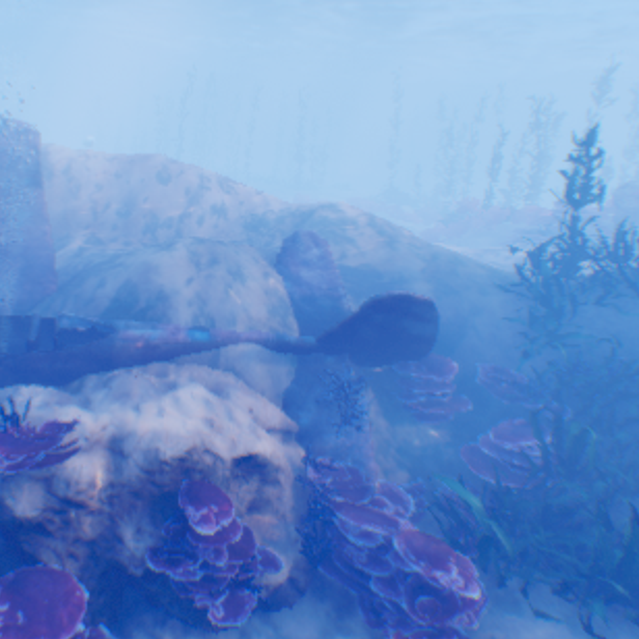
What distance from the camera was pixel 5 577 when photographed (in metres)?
6.73

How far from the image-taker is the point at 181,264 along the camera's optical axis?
436 inches

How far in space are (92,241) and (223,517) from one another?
8.73 metres

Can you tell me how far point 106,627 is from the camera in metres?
7.66

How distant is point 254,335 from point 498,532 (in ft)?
13.8

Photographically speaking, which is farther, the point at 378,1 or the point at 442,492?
the point at 378,1

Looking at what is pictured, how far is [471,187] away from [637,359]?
6535cm

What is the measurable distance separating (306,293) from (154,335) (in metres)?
2.82

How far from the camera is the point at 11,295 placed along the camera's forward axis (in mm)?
11412

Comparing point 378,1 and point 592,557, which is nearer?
point 592,557

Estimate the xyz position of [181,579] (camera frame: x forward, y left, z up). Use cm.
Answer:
(771, 161, -287)

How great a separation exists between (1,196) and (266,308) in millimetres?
6277

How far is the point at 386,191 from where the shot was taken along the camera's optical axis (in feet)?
148

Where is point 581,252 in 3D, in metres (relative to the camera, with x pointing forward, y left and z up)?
(13.68, -4.93, 1.41)

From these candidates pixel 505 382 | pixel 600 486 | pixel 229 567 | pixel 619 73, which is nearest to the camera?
pixel 229 567

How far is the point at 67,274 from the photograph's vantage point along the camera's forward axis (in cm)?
1239

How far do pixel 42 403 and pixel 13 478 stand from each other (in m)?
1.55

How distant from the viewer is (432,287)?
1363cm

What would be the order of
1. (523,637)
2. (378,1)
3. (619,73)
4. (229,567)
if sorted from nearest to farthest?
(229,567)
(523,637)
(378,1)
(619,73)

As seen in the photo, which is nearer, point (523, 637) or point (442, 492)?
point (523, 637)

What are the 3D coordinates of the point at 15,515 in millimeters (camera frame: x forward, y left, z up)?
(7032, 3302, -2084)

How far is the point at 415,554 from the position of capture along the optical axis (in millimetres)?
7961

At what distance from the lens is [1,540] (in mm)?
7411
